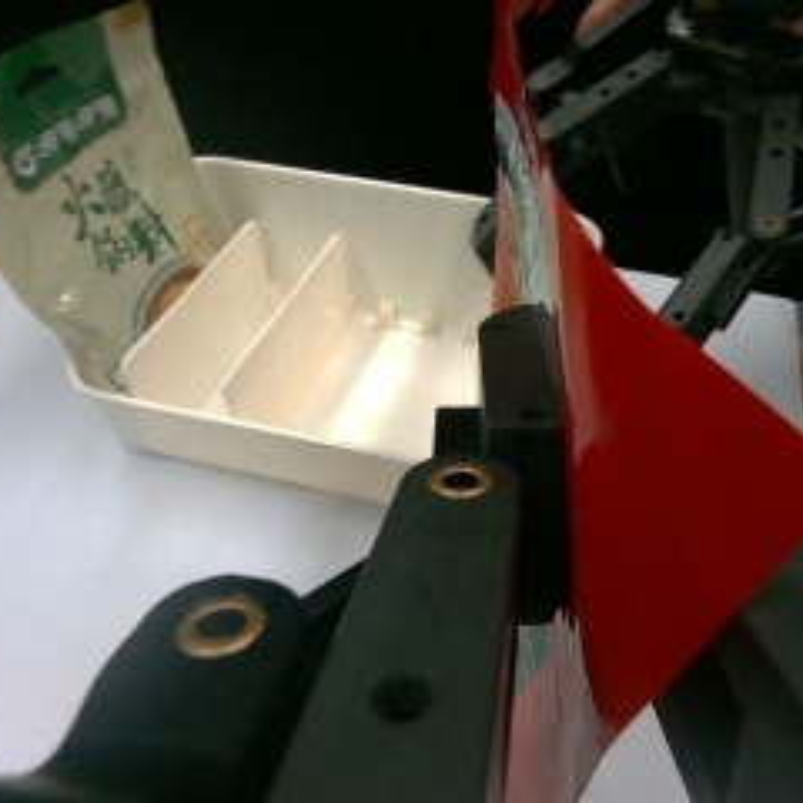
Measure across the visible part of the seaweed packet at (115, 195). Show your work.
Actual size ~ 12.4 cm
Edge pixels: (0, 59), (188, 281)
Size in pixels = sqrt((188 - 0)**2 + (281 - 59)**2) = 291 px
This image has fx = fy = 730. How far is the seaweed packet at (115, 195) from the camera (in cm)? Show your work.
Depth = focal length * actual size / size in pixels = 730 * 12.4 / 291 = 31.1 cm
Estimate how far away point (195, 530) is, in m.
0.337
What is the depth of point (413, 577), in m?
0.064
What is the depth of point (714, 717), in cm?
6.6
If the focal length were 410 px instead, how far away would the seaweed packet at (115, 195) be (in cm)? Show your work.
Depth = focal length * actual size / size in pixels = 410 * 12.4 / 291 = 17.5 cm
